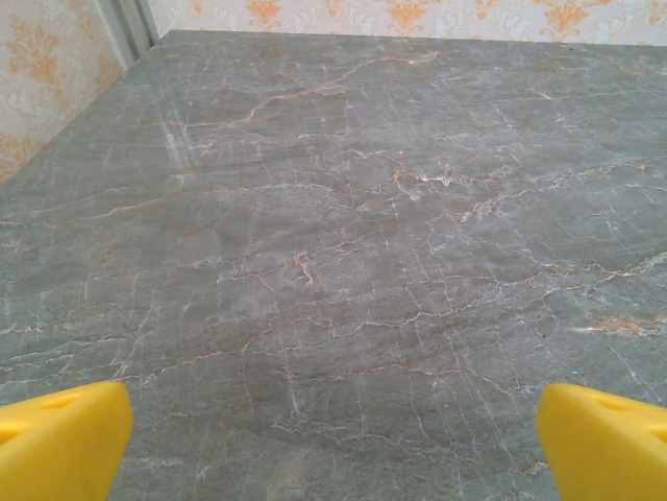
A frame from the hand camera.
Tell me how far into the scene the spot at x=216, y=303 sits, measured from the camera. Answer in cm. Leave out the unit.
Answer:
21
Estimate depth: the spot at x=483, y=24. Answer in cm. Leave out the unit.
Answer:
38
Which is the closer of the two, the spot at x=339, y=481 or the spot at x=163, y=190?
Answer:
spot at x=339, y=481
